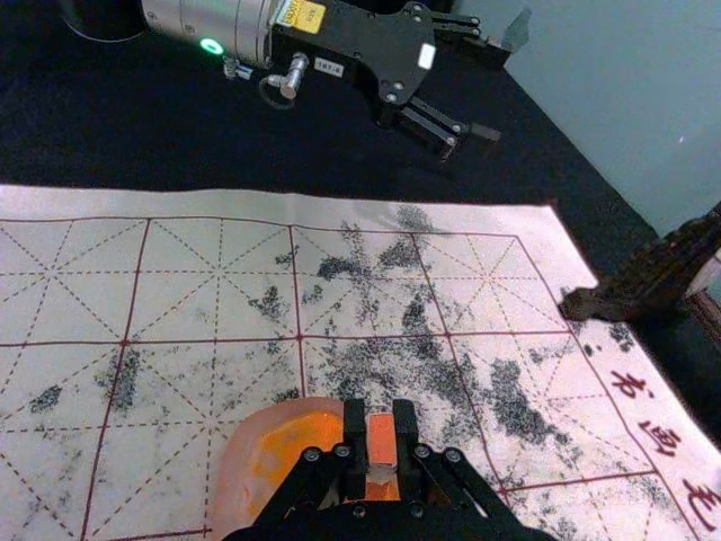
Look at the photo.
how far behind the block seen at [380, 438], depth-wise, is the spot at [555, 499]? 79 mm.
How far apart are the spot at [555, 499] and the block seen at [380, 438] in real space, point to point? 140 mm.
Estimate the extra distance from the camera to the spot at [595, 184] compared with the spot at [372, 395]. 216 mm.
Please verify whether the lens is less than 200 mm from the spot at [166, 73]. Nope.
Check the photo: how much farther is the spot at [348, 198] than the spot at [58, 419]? 159 mm.
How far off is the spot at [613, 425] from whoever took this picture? 273 mm.
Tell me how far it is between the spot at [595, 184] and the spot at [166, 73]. 469 mm.
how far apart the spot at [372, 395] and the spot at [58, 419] 160 mm.
